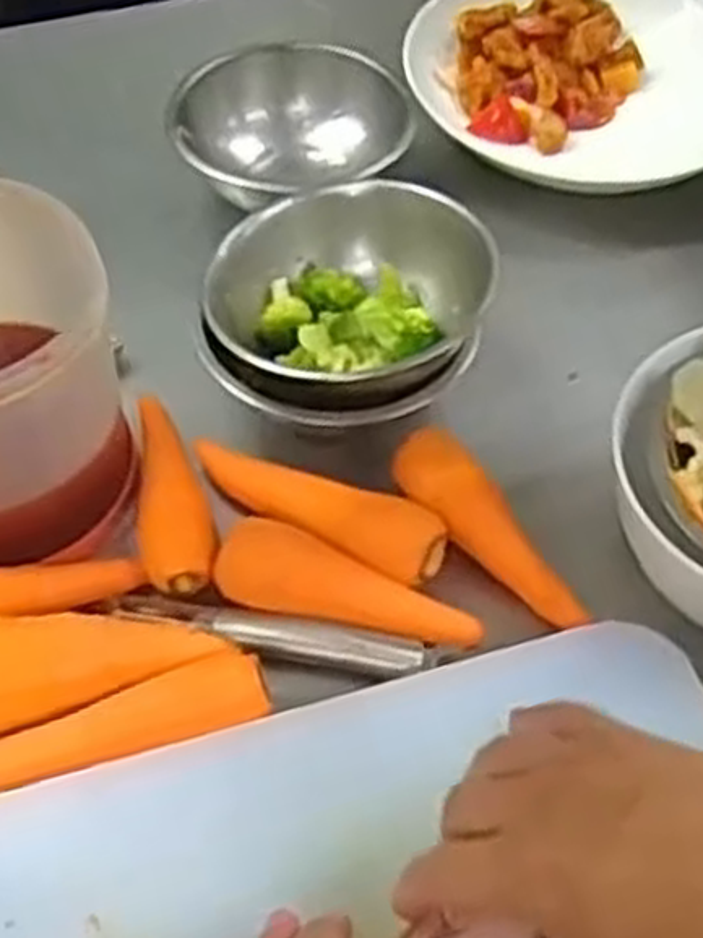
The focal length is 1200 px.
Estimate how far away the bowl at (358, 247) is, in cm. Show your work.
Endpoints: (200, 295), (495, 295)
Real span: about 16.0 cm
Apparent span = 495 - 200 = 295 px
Distance = focal length * real span / apparent span = 1200 * 16.0 / 295 = 65.1 cm
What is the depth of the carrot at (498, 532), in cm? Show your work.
Endpoints: (405, 440), (586, 625)
Real span: about 13.1 cm
Apparent span = sqrt((586 - 405)^2 + (625 - 440)^2) = 259 px
Distance = focal length * real span / apparent span = 1200 * 13.1 / 259 = 60.7 cm
